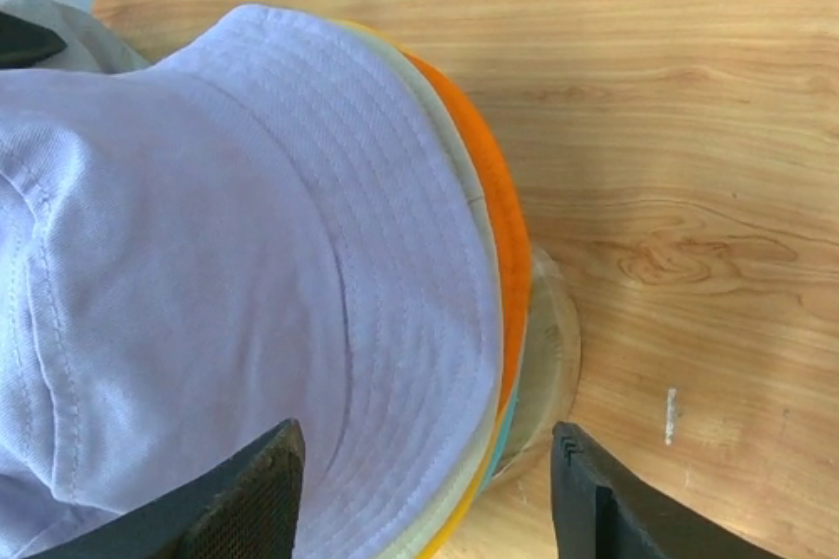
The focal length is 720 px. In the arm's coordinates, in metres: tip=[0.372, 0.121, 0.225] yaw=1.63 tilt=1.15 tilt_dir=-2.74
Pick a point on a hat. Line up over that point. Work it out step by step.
Hat: at (106, 267)
Going straight down, the gripper lands at: (731, 456)
Offset right in the image ≈ -0.076 m
Offset up in the image ≈ 0.042 m
Image right, in the arm's axes = (cos(yaw), sin(yaw)) = (cos(1.63), sin(1.63)) = (-0.059, 0.998)
Image up, in the arm's axes = (-sin(yaw), cos(yaw)) = (-0.998, -0.059)
Move = offset right × image right + offset up × image up = -0.076 × (-0.059, 0.998) + 0.042 × (-0.998, -0.059) = (-0.037, -0.078) m
New position = tip + move = (0.372, 0.121) + (-0.037, -0.078) = (0.335, 0.043) m
Distance to move = √((-0.037)² + (-0.078)²) = 0.086 m
Lined up to begin with (within 0.02 m)? 0.086 ≥ 0.02, so no
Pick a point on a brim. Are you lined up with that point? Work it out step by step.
Brim: at (338, 111)
Going straight down, the gripper lands at: (731, 456)
Offset right in the image ≈ -0.068 m
Offset up in the image ≈ 0.108 m
Image right, in the arm's axes = (cos(yaw), sin(yaw)) = (cos(1.63), sin(1.63)) = (-0.059, 0.998)
Image up, in the arm's axes = (-sin(yaw), cos(yaw)) = (-0.998, -0.059)
Move = offset right × image right + offset up × image up = -0.068 × (-0.059, 0.998) + 0.108 × (-0.998, -0.059) = (-0.104, -0.074) m
New position = tip + move = (0.372, 0.121) + (-0.104, -0.074) = (0.268, 0.047) m
Distance to move = √((-0.104)² + (-0.074)²) = 0.128 m
Lined up (within 0.02 m)? 0.128 ≥ 0.02, so no
